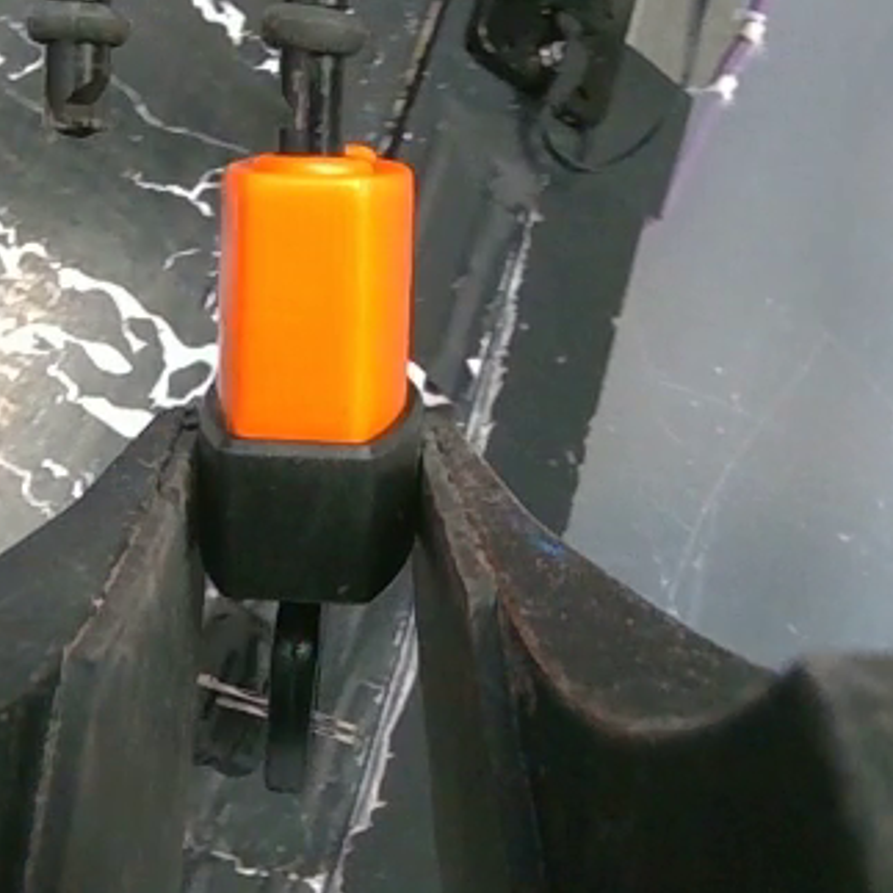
If the key near (294, 689) were slid straight up to the top edge of the photo, would it still be in the right half?
Answer: no
Which side border of the image, left or right, has more space between it and the key near (294, 689)?
Answer: right
